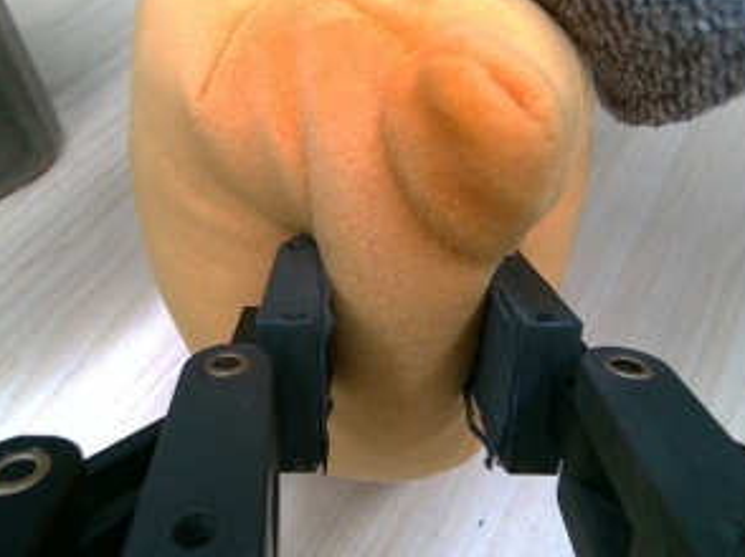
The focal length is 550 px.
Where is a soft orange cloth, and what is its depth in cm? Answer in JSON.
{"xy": [363, 100], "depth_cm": 8.0}
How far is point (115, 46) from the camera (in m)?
0.284
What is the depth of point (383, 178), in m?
0.081
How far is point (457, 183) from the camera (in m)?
0.077
